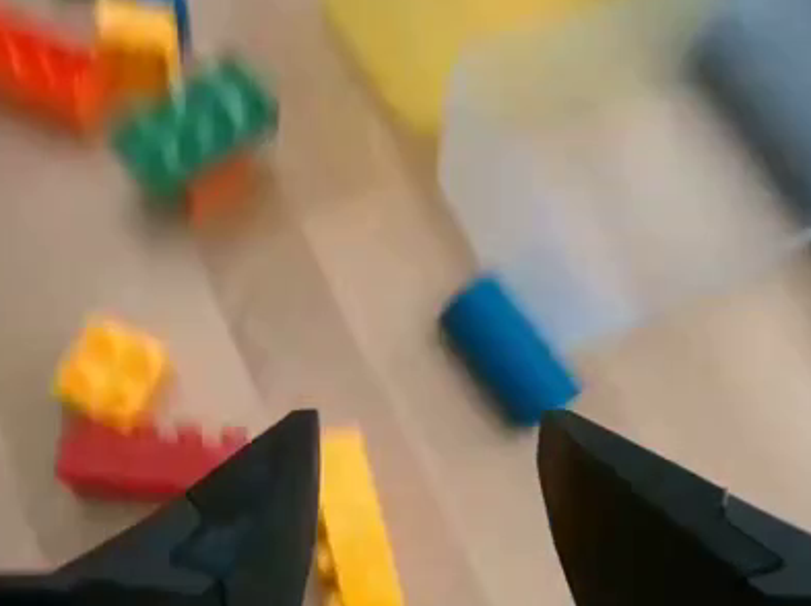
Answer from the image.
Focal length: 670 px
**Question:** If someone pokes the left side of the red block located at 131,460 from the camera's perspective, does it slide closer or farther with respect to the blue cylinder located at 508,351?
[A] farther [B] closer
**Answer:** B

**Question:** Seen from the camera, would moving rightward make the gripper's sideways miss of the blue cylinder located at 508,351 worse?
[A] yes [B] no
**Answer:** B

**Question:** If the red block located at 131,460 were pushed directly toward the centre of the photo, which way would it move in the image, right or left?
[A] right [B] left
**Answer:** A

